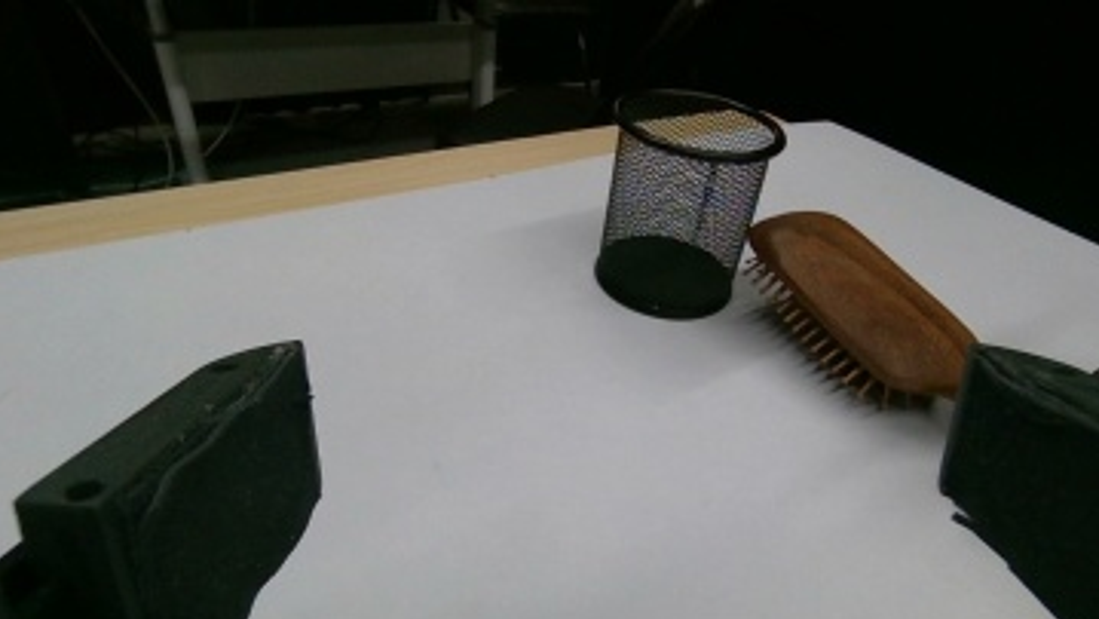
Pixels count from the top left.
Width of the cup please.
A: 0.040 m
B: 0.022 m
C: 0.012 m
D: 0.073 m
D: 0.073 m
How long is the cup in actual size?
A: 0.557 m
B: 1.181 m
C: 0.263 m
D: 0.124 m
D: 0.124 m
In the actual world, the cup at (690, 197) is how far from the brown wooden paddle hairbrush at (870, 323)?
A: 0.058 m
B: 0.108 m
B: 0.108 m
